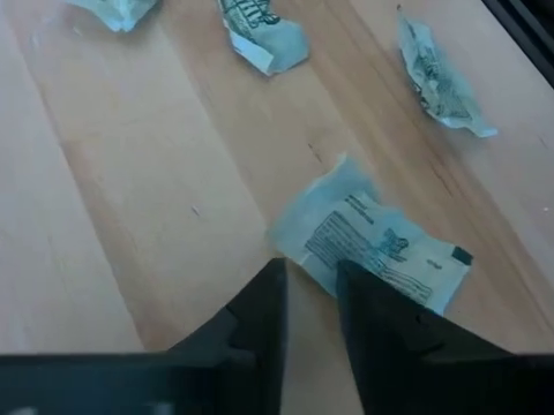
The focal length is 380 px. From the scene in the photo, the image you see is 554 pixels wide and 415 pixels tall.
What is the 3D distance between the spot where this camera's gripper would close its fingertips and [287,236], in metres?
0.014

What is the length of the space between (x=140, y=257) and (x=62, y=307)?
0.023 meters

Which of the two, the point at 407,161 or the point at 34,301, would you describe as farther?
the point at 407,161

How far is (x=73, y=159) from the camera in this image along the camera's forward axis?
112mm

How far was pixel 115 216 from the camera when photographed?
0.108 m

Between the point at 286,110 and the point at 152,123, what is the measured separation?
0.147 ft

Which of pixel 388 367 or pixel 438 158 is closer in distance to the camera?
pixel 388 367

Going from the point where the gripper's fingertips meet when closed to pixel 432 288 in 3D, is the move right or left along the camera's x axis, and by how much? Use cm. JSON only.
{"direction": "right", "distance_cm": 3.3}

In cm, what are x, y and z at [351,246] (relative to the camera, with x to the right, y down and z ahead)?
(2.1, 1.1, 10.8)

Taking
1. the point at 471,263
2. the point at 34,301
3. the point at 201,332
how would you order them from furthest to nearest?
1. the point at 471,263
2. the point at 34,301
3. the point at 201,332

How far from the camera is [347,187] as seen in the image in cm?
11.7

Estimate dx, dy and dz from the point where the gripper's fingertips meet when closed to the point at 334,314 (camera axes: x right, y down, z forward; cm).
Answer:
(0.6, 1.1, -0.1)

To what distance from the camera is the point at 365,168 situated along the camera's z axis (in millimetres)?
127

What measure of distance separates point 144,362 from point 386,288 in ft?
0.204

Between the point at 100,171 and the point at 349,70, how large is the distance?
94 mm

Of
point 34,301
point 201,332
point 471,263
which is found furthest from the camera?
point 471,263

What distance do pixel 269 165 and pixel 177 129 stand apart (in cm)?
3.2

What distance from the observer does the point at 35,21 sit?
4.96 inches

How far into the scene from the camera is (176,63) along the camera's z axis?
0.129 m

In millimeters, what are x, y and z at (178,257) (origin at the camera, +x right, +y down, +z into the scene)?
(-28, 14, 107)

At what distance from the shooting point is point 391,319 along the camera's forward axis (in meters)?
0.069

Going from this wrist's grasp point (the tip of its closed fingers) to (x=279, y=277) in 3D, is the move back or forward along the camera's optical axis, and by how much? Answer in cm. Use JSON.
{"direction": "back", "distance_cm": 1.7}

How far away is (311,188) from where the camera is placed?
0.119 meters

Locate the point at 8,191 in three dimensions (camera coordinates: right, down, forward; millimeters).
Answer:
(-76, -4, 105)

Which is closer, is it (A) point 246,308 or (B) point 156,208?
(A) point 246,308

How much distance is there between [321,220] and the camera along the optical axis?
4.32 inches

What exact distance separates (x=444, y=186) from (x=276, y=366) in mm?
93
